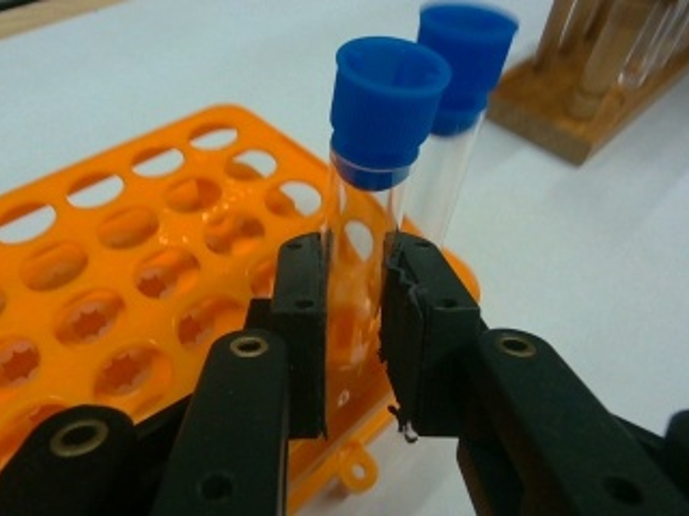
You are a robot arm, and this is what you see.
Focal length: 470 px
What distance separates the point at (263, 375) from the camera? Use a full sentence.
Answer:
The distance from the camera to the point at (263, 375) is 0.063 meters.
Give me the range from the camera to the point at (668, 218). Use a full sentence.
Answer:
From where the picture was taken, the point at (668, 218) is about 0.226 meters away.
Now find how far the point at (668, 218) is from the point at (367, 297). Use a full sentence.
Answer:
The segment joining the point at (367, 297) and the point at (668, 218) has a length of 0.203 meters.
Could you check which is nearer to the camera, the point at (623, 59) or the point at (367, 297)? Use a full sentence.
Answer:
Measured from the camera, the closer of the point at (623, 59) and the point at (367, 297) is the point at (367, 297).
camera to the point at (336, 480) distance pls
Use a full sentence.
Answer:
Seen from the camera, the point at (336, 480) lies at a depth of 0.138 meters.
What depth does the camera see the point at (463, 228) at? Use a full sentence.
Answer:
The point at (463, 228) sits 0.212 meters from the camera.
